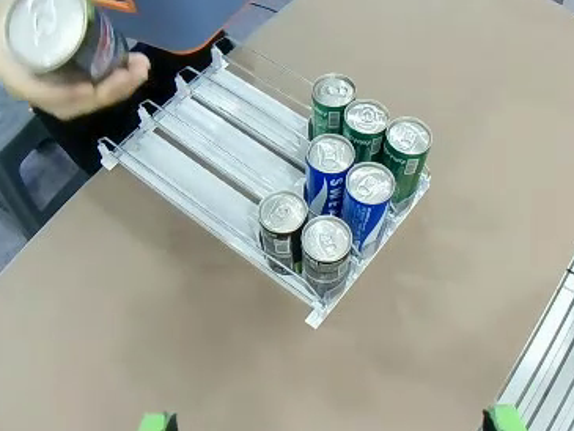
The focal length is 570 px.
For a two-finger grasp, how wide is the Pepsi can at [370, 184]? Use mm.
47 millimeters
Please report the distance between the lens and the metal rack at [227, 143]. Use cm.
76.0 centimeters
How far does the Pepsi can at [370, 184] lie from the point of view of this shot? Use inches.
23.0 inches
